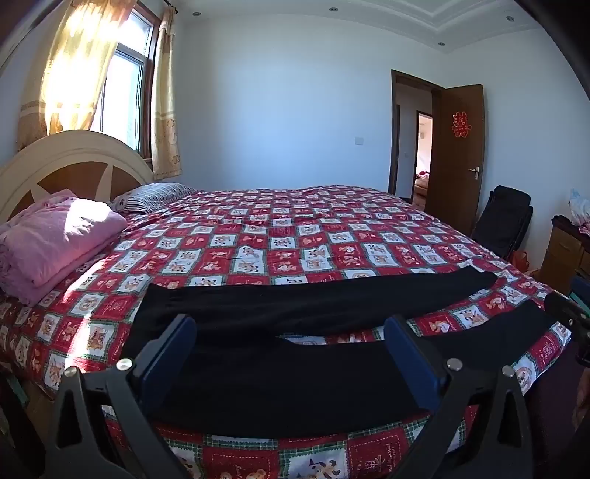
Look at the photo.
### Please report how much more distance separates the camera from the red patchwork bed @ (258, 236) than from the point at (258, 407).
~0.513m

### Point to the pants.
(280, 383)

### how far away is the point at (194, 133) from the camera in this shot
~2.127m

